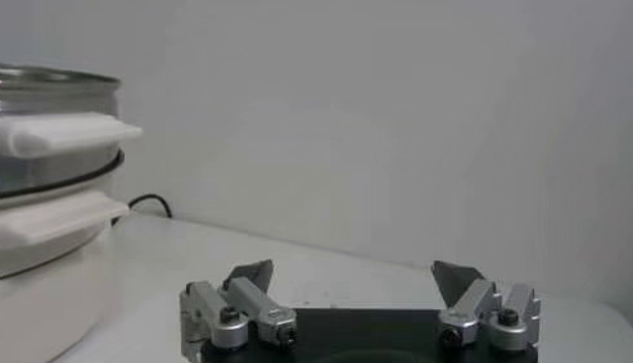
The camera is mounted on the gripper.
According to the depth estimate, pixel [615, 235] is 50.8 centimeters from the camera.
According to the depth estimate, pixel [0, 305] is 28.5 centimeters from the camera.
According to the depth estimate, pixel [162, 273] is 50.2 centimeters from the camera.
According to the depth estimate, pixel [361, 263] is 58.2 centimeters from the camera.
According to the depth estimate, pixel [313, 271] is 54.7 centimeters from the camera.
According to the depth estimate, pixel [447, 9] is 50.5 centimeters from the camera.
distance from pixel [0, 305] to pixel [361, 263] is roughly 40.2 centimeters
